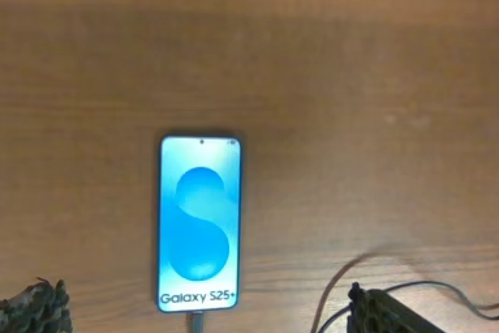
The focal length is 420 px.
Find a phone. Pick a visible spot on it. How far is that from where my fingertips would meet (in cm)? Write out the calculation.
Where the fingertips would meet: at (213, 308), depth ≈ 9.5 cm
Phone: at (199, 162), depth ≈ 38.3 cm
Forward = object depth - fingertip depth = 38.3 - 9.5 = 28.8 cm
Right of the fingertips ≈ -1.5 cm
Down from the fingertips ≈ -3.0 cm
Distance = √(forward² + right² + down²) = √(28.8² + (-1.5)² + (-3.0)²) = 29.0 cm
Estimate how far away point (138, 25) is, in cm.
37.4
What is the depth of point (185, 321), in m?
0.392
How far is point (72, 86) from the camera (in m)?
0.362
